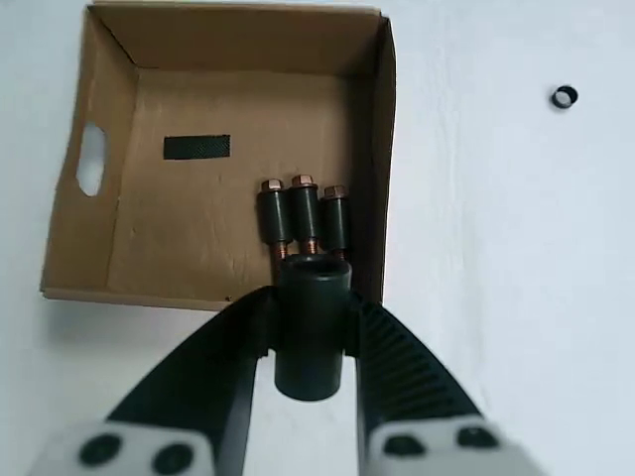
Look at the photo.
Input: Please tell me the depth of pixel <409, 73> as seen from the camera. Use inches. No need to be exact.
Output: 13
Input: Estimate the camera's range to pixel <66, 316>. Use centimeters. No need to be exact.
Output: 30
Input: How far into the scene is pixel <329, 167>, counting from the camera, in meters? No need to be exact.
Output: 0.31
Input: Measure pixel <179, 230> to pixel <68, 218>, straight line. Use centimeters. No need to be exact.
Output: 7
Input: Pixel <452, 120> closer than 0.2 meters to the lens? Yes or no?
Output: No
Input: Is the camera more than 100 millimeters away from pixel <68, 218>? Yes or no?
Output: Yes
